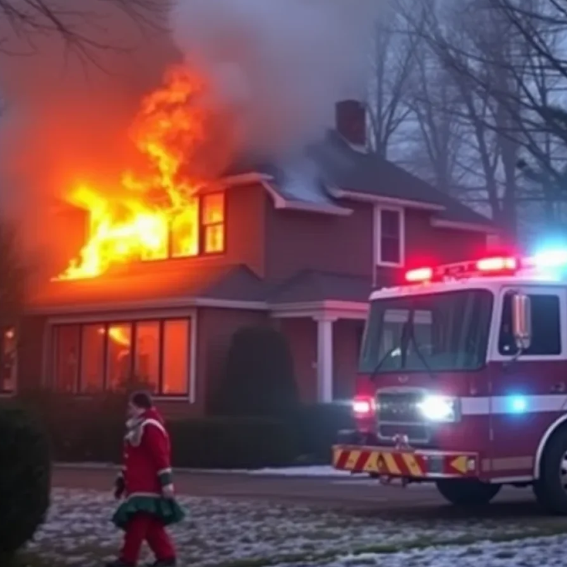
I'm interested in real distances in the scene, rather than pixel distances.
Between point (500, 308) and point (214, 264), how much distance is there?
16256 mm

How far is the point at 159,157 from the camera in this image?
29.1 metres

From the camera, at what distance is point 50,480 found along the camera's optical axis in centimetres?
1073

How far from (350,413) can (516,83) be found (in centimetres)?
945

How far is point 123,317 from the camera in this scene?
2856cm

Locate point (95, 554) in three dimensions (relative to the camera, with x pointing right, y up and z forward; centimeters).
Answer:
(-159, -229, 1138)

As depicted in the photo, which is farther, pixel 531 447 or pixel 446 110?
pixel 446 110

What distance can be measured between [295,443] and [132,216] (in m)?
8.16

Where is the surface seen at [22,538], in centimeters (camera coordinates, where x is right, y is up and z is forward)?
(-200, -196, 1029)

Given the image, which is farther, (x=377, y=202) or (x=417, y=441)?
(x=377, y=202)

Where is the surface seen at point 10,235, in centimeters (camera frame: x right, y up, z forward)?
(-560, 99, 2746)

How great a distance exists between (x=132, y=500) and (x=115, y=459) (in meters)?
15.7

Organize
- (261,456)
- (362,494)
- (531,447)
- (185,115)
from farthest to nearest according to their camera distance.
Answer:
(185,115), (261,456), (362,494), (531,447)

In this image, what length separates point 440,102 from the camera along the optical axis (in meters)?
25.5

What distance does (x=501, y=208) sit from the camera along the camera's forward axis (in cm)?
4406

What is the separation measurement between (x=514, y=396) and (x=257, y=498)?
433cm

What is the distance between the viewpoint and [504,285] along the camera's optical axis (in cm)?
1378

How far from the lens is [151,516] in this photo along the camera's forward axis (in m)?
10.5

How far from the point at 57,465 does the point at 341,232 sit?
8.77m

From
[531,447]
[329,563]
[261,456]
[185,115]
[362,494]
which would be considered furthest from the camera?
[185,115]

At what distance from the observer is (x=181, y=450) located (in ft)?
81.1

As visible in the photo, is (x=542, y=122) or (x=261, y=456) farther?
(x=261, y=456)

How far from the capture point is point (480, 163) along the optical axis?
44069 mm
